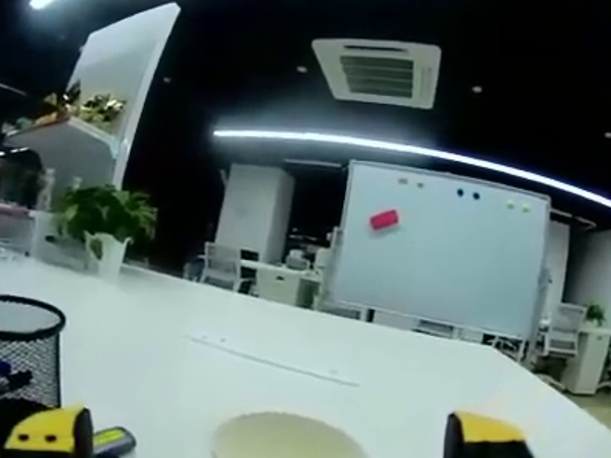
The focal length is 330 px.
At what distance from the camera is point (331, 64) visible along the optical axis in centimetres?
244.4

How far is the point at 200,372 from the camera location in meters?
0.373

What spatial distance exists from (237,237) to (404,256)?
5.217 meters

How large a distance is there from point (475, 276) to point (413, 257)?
268 millimetres

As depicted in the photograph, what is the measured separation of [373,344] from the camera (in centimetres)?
73.0

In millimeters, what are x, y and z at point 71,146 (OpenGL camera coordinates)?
(-1035, 407, -1165)

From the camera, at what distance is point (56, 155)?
4.208 ft

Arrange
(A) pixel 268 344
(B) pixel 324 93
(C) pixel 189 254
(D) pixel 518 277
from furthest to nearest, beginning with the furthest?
1. (C) pixel 189 254
2. (B) pixel 324 93
3. (D) pixel 518 277
4. (A) pixel 268 344

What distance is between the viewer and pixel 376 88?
268.5 centimetres

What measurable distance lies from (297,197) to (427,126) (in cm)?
348.2

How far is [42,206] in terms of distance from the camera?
0.970 metres

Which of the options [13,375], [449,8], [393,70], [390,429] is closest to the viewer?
[13,375]

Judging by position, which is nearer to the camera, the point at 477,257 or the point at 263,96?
the point at 477,257

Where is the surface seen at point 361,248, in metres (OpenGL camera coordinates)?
(0.225, -0.076, -1.303)

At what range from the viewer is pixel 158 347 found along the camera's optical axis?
1.397 feet

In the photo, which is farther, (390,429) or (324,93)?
(324,93)

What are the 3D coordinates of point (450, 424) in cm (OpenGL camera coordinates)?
(5.5, -6.8, -9.4)

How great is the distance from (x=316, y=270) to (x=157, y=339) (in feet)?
17.485

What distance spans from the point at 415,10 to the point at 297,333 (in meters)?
2.253

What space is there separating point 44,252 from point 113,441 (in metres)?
1.089

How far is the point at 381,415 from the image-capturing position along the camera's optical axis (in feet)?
1.119

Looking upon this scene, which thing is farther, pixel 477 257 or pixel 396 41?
pixel 396 41

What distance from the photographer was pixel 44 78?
2.813 meters
